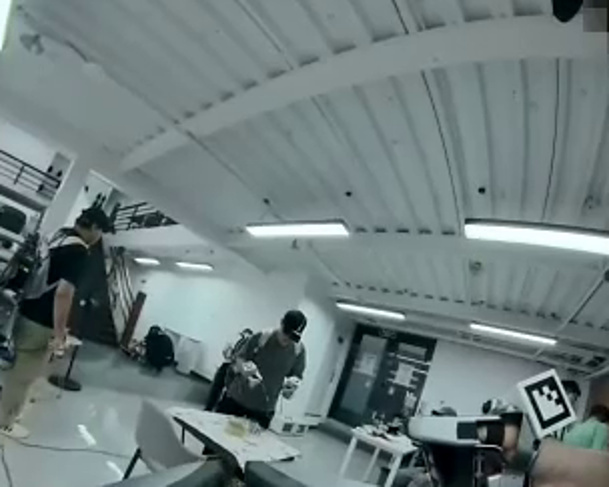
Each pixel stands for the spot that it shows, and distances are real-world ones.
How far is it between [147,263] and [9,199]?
351.4 centimetres

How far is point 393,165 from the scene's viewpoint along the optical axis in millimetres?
2806

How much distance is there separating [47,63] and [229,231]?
3600 millimetres

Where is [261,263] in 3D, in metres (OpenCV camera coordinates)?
(-0.748, 0.341, 5.337)

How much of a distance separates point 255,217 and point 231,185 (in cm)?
74.8

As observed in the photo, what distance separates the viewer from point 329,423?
16.565ft

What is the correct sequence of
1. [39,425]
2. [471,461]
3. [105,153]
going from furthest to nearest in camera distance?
[105,153] > [39,425] > [471,461]

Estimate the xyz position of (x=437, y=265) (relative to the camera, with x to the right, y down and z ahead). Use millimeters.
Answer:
(1870, 258, 4276)

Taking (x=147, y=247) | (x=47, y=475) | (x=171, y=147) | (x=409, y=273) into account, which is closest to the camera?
(x=47, y=475)

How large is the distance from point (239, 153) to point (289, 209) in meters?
1.102

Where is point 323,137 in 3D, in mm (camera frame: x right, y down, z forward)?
(179, -927, 2726)

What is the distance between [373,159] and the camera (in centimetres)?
282.4

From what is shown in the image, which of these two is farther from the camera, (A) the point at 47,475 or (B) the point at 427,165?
(B) the point at 427,165

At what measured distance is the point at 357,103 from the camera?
230.6 centimetres

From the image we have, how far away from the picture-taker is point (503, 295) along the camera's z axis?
434.5cm

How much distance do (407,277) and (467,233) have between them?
96.86 inches

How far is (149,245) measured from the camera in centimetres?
547.5

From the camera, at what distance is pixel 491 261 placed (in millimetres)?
3486

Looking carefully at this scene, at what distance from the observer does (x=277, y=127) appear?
2.743 metres

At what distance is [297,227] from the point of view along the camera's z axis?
10.953ft

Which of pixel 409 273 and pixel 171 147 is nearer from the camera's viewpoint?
pixel 171 147

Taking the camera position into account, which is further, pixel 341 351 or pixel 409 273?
pixel 341 351

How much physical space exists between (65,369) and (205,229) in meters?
3.125
